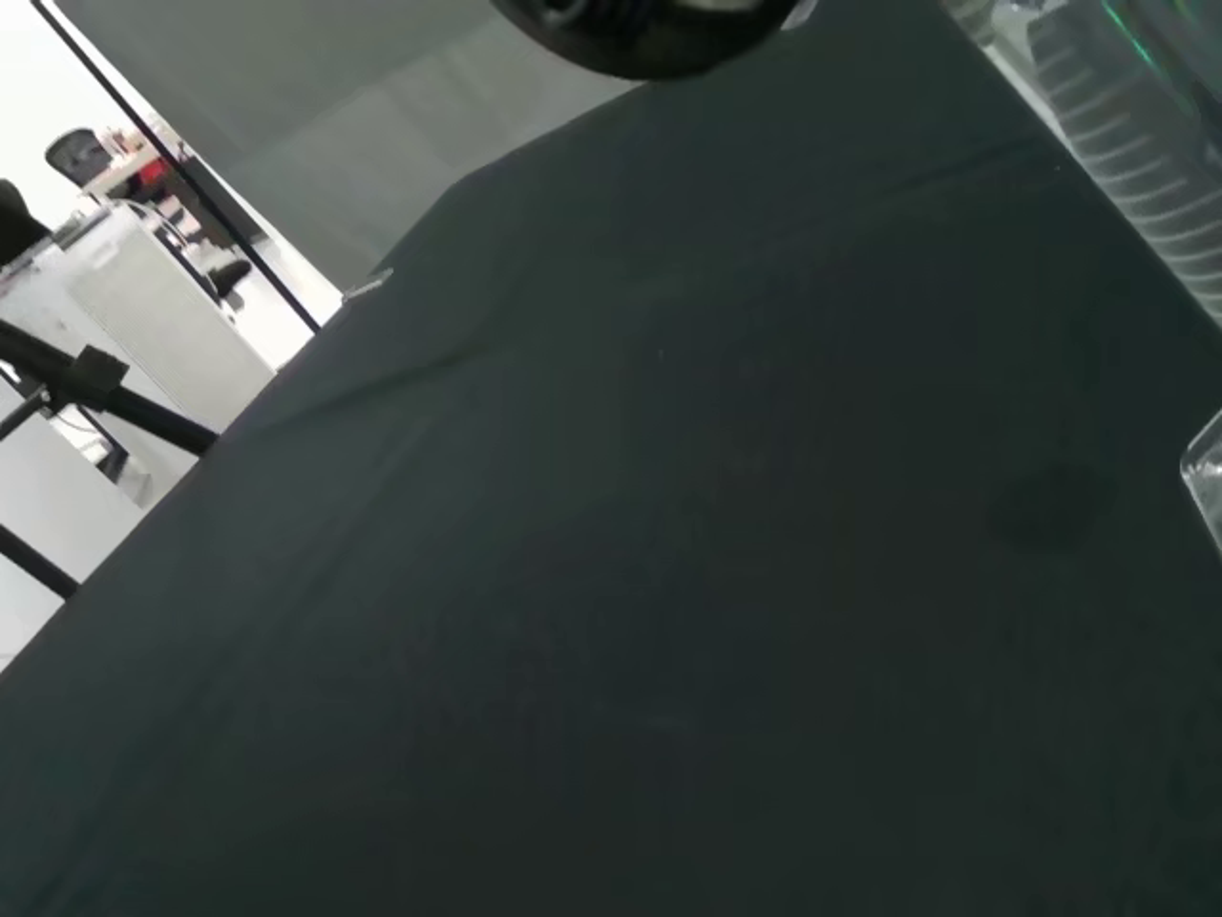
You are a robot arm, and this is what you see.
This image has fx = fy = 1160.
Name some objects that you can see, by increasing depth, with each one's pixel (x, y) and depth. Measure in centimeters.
black tripod: [92, 379]; 75.4 cm
black office chair: [77, 155]; 595.7 cm

